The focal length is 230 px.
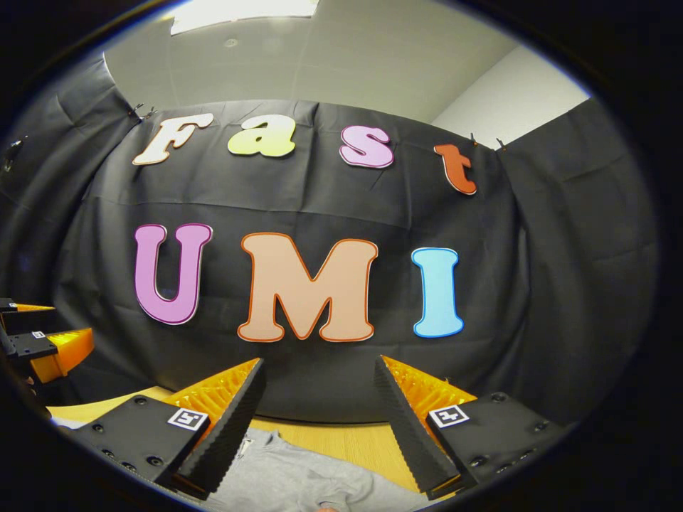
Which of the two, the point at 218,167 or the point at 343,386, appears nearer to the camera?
the point at 343,386

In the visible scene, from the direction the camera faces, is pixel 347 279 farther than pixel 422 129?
No

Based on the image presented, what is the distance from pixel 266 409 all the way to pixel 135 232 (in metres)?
0.715

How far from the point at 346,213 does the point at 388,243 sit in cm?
16.2

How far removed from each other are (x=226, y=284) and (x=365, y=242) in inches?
16.14

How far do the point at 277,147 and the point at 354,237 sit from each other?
1.526ft

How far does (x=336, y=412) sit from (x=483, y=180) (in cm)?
118.5

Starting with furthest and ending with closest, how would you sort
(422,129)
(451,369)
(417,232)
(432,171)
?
(422,129) → (432,171) → (417,232) → (451,369)

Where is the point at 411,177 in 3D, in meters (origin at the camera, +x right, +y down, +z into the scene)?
(0.268, -0.333, 0.788)

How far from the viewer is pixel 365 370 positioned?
1.787ft

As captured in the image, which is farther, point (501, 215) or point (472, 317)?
point (501, 215)

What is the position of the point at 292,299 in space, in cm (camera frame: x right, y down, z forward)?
(-12.4, 12.5, 56.6)

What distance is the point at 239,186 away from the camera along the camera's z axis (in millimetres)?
636

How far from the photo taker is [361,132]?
84.0cm

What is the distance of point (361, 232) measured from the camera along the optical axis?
670mm

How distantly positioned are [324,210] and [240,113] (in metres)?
0.604

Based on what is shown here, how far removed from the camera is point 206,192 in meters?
0.590

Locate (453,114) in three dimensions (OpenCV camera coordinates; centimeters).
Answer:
(139.2, -190.3, 198.4)

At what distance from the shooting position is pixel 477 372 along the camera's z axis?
56.2 cm

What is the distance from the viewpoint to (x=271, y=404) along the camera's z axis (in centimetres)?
49.3

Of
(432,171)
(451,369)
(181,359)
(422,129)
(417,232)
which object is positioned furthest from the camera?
(422,129)

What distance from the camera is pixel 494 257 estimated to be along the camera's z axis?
714mm

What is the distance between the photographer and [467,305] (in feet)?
2.081
